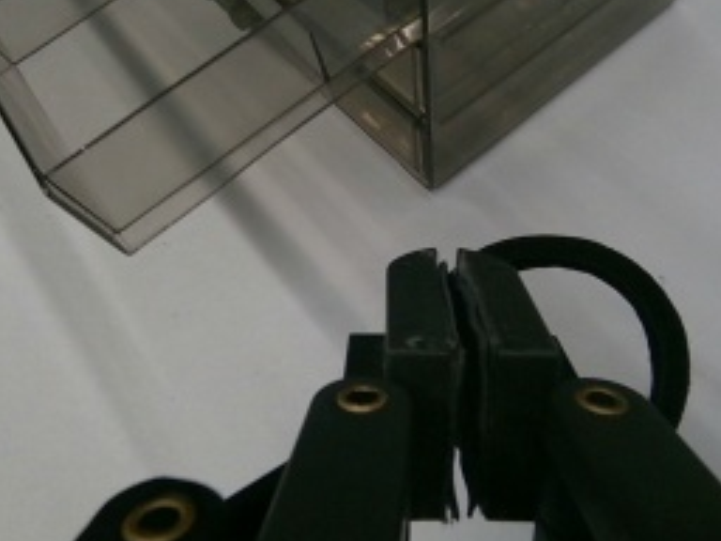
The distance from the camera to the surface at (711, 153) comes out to two hundred eight millimetres.
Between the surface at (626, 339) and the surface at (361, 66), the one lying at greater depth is the surface at (626, 339).
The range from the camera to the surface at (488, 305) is eighty-one millimetres.
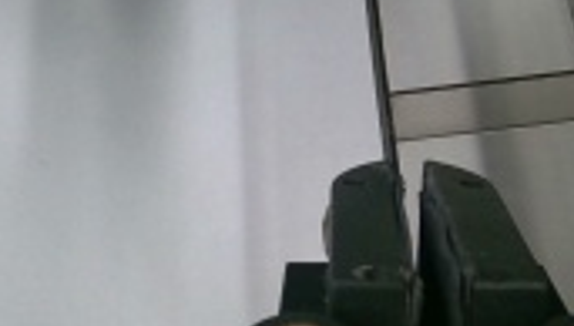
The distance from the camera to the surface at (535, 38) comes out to two hundred twenty-six millimetres.
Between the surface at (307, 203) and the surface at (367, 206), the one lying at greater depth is the surface at (307, 203).
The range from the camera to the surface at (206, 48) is two hundred forty-one millimetres.
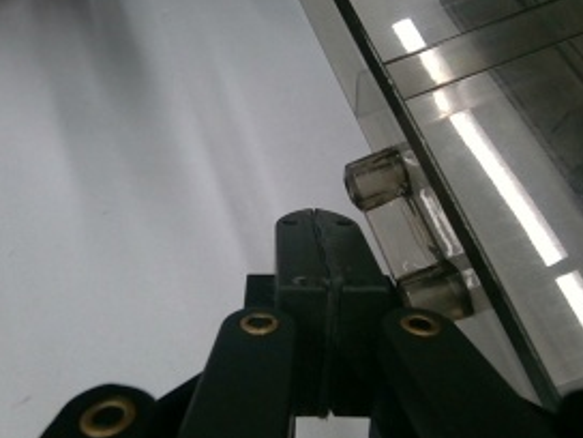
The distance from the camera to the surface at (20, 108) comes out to two hundred six millimetres.
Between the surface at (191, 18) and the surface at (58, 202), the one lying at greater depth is the surface at (191, 18).
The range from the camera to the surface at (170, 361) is one hundred sixty-four millimetres.
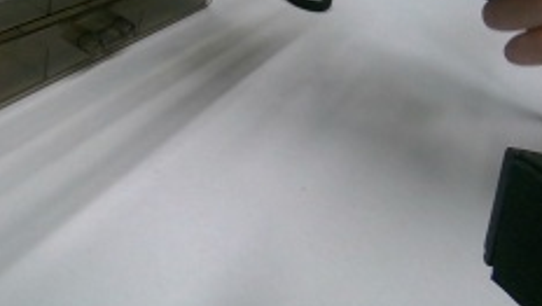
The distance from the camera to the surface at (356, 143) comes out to two hundred ninety millimetres.
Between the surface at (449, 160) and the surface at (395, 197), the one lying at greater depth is the surface at (449, 160).
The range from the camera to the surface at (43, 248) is one hundred seventy-three millimetres.
